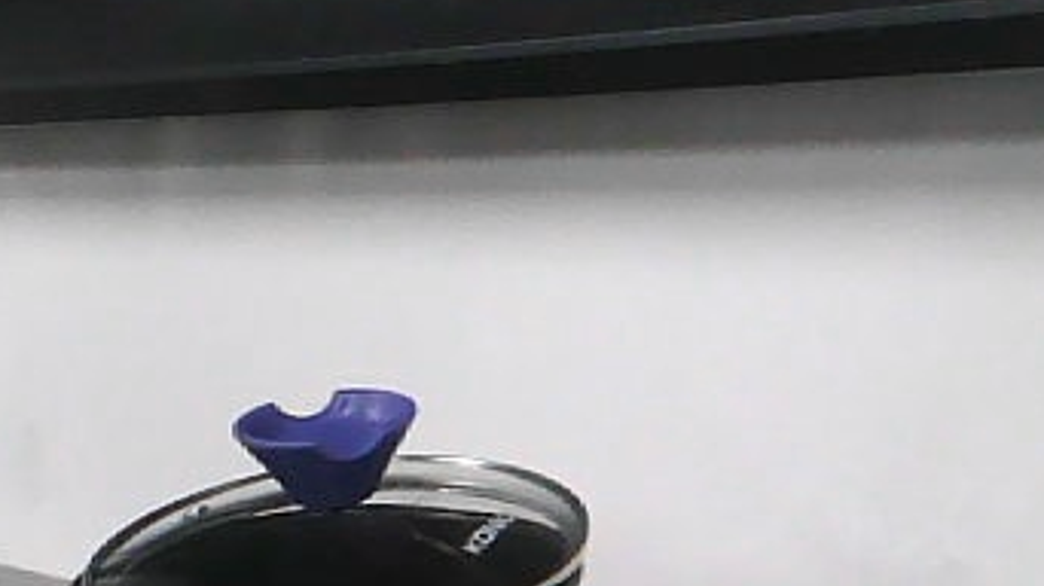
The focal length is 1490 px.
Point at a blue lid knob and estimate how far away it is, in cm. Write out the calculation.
Pixel: (325, 456)
Edges: (323, 409), (342, 508)
Apparent span = √((342 − 323)² + (508 − 409)²) = 101 px
True span ≈ 3.4 cm
Distance from the camera = focal length × true span / apparent span = 1490 × 3.4 / 101 = 50.2 cm
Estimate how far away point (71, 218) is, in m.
0.96
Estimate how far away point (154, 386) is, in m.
0.94
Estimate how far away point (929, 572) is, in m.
0.66
